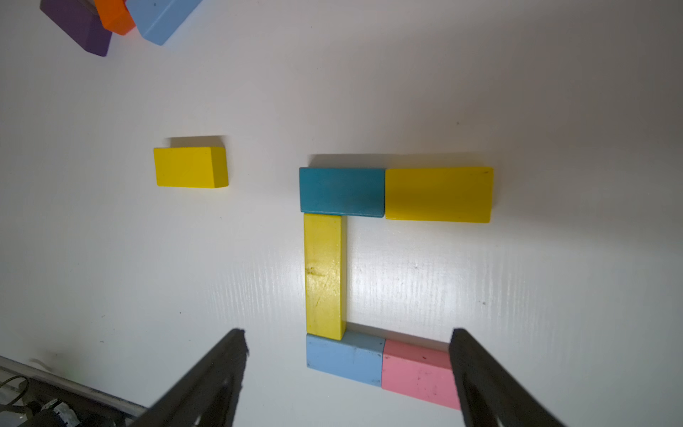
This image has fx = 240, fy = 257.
to get to the purple block at [74, 15], which way does the gripper go and how far on each axis
A. right by 0.22 meters, down by 0.13 meters and forward by 0.18 meters B. right by 0.22 meters, up by 0.13 meters and forward by 0.18 meters C. left by 0.22 meters, down by 0.13 meters and forward by 0.18 meters D. left by 0.22 meters, up by 0.13 meters and forward by 0.18 meters

D

How deep is the yellow block at [444, 193] relative to the fingertips, in the gripper's pointing direction?
A. 0.10 meters B. 0.16 meters C. 0.04 meters D. 0.07 meters

D

How far must the end effector travel sideways and vertically to aim directly at the pink block at [416, 368]?
A. left by 0.05 meters and down by 0.08 meters B. left by 0.05 meters and up by 0.08 meters C. right by 0.05 meters and up by 0.08 meters D. right by 0.05 meters and down by 0.08 meters

D

How far apart sideways are the gripper tips and the yellow block at [444, 193], and in what direction?
A. left by 0.06 meters B. right by 0.06 meters

B

Q: in the gripper's own frame, how should the end effector translate to align with the light blue block at [349, 358]?
A. right by 0.00 meters and up by 0.08 meters B. right by 0.00 meters and down by 0.08 meters

B

Along the approach vector, what's the offset from the TCP to the pink block at [416, 368]?
A. 0.02 meters B. 0.04 meters

B

